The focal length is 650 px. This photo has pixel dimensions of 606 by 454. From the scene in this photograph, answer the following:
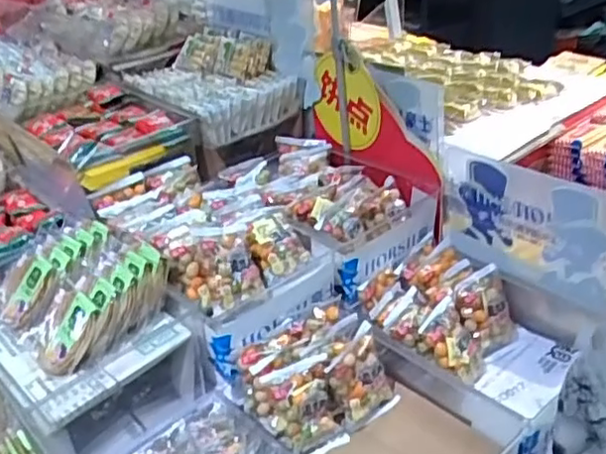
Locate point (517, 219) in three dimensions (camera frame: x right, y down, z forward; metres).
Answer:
(0.287, -0.010, 0.859)

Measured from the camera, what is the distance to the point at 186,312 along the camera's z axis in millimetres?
751

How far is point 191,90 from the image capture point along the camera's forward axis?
106.8cm

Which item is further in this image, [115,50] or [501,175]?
[115,50]

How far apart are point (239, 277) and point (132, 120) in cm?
39.9

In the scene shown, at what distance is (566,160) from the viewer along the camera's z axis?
1.114 m

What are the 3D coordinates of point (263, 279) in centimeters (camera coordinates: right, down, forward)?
(-5.0, 6.6, 83.0)

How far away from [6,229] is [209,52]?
1.456 ft

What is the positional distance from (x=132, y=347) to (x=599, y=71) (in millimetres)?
1176

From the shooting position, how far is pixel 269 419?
2.507 feet

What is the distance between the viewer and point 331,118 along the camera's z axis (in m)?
1.074

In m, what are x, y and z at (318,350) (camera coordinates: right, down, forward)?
(0.019, 0.144, 0.765)

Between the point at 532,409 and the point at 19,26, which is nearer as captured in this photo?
the point at 532,409

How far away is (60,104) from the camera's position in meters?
1.167

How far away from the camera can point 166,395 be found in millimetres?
800

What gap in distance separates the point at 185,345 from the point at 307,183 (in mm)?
327

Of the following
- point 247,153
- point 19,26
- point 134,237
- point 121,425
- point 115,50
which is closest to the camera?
point 121,425

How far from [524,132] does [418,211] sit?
384mm

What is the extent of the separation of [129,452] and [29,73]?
0.746 m

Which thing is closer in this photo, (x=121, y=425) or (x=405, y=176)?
(x=121, y=425)

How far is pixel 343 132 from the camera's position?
1.058 meters

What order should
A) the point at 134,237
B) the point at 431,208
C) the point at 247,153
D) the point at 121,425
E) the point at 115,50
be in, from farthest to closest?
the point at 115,50 → the point at 247,153 → the point at 431,208 → the point at 134,237 → the point at 121,425

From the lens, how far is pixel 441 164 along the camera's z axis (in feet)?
3.042
